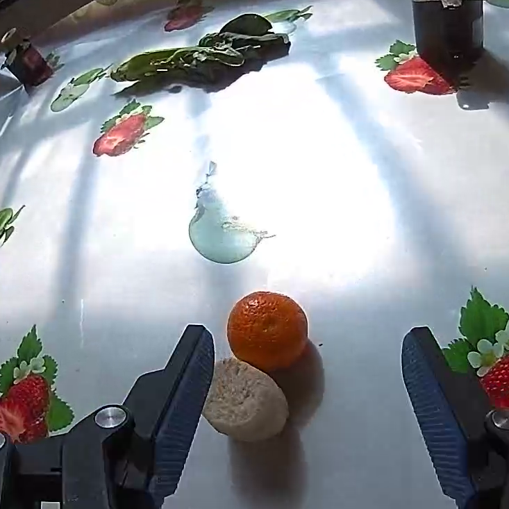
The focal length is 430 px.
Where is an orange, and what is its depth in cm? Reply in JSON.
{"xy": [267, 325], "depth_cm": 17.2}
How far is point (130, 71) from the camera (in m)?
0.404
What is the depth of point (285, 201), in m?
0.255
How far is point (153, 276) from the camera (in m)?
0.241
